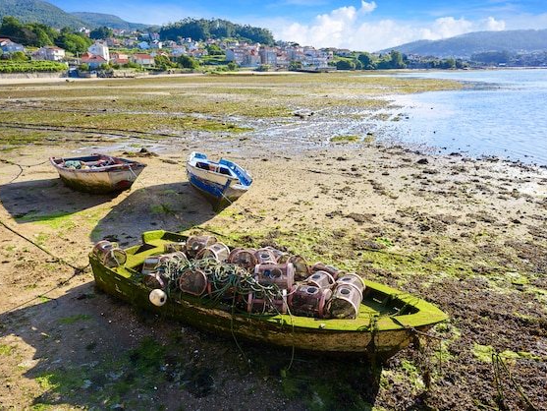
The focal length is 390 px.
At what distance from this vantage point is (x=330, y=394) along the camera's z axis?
5.87 m

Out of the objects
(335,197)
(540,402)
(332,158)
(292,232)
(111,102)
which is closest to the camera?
(540,402)

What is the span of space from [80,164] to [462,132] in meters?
23.9

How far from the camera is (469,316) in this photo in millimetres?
7545

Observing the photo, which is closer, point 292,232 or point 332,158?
point 292,232

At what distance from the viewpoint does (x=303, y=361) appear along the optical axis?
21.0ft

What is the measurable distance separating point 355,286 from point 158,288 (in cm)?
343

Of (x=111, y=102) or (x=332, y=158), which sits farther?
(x=111, y=102)

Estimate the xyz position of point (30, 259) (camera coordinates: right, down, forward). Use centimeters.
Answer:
(-605, 133, 984)

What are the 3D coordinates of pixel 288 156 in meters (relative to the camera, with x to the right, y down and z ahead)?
(0.74, -2.43, 19.55)

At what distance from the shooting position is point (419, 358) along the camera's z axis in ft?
21.4

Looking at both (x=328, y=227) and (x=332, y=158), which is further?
(x=332, y=158)

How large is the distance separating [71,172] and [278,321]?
10679 millimetres

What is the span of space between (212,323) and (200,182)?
696cm

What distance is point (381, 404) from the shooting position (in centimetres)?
571

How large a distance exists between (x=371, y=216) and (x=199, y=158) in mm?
6937

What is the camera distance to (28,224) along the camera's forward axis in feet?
38.3

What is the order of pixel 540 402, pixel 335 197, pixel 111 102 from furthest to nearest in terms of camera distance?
pixel 111 102 → pixel 335 197 → pixel 540 402

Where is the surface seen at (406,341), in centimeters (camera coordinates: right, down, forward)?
(196, 200, 574)

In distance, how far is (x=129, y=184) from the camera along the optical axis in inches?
536

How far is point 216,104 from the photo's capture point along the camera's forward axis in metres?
38.8

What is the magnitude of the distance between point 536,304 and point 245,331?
19.7 feet

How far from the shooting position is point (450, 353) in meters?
6.62
